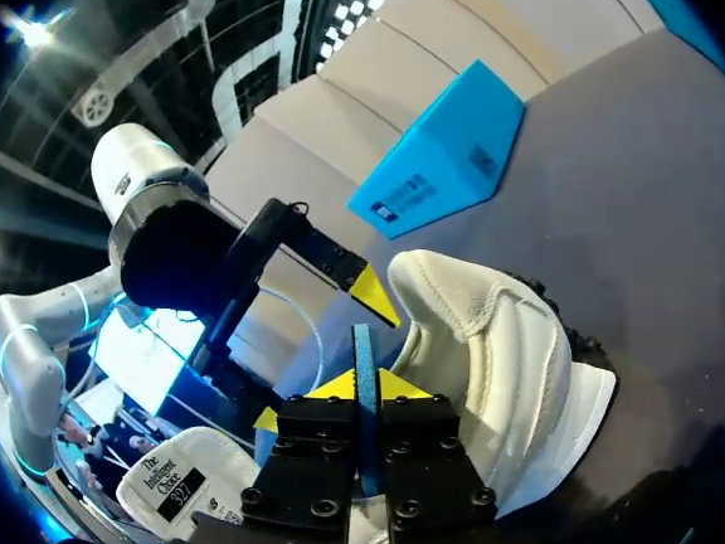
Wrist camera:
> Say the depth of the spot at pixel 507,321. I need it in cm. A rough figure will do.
approximately 8 centimetres
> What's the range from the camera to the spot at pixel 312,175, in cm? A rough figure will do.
approximately 172 centimetres
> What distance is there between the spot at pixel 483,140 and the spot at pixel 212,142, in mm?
approximately 5981 millimetres
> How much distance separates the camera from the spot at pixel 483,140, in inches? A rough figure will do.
approximately 13 inches
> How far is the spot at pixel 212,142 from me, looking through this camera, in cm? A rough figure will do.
approximately 452 centimetres
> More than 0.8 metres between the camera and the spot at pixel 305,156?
yes
